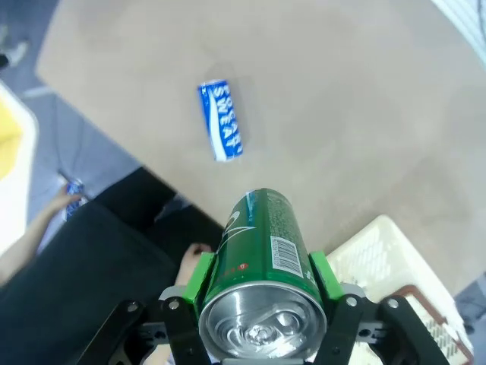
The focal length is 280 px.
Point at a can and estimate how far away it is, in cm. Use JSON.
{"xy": [222, 123], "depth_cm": 42.9}
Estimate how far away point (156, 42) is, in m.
0.434
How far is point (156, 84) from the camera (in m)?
0.467
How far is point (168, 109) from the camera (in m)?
0.483
